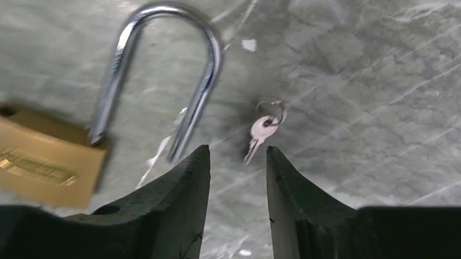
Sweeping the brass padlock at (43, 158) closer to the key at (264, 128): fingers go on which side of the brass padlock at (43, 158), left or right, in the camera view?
Left
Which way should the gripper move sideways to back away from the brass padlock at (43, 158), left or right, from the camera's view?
Right
